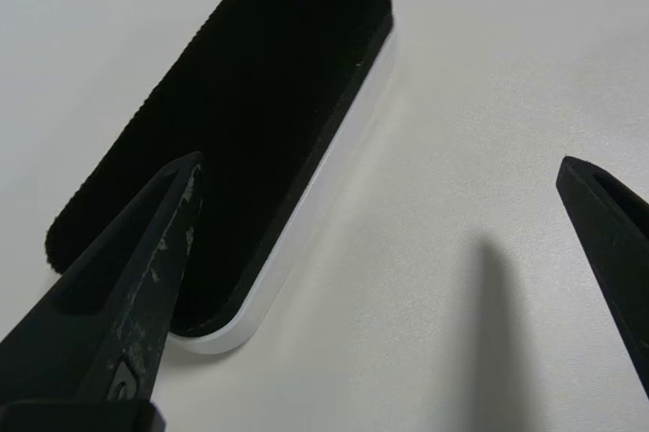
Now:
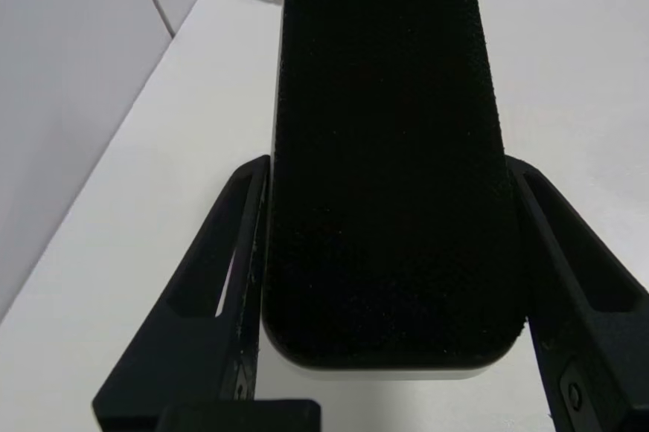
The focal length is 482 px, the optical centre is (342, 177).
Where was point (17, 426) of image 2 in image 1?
out of view
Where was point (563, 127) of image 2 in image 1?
[540, 40]
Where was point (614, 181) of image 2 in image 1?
[596, 105]
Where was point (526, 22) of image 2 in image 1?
out of view
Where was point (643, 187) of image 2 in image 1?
[629, 111]
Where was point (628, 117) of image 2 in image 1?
[615, 30]
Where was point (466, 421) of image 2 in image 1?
[411, 389]
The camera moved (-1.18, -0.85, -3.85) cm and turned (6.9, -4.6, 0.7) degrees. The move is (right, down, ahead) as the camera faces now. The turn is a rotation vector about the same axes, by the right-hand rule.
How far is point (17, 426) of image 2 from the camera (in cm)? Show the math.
Same point in image 1: out of view, so can't triangulate
Depth ~ 18.0 cm
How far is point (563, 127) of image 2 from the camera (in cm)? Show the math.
Same point in image 1: (540, 40)
Lens distortion: small
Without the rotation = (540, 40) rotated by (-6.9, 4.6, -0.7) degrees = (579, 95)
Disparity in y = 95 - 127 = -32 px
Pixels from centre = 95 - 177 = -82 px
Depth = (focal length * move down - pixels from centre * move ahead) / disparity = (482 * (-0.85) - (-82) * (-3.85)) / (-32) = (-409.7 - 315.7) / (-32) = -725.4 / (-32) = 22.7 cm
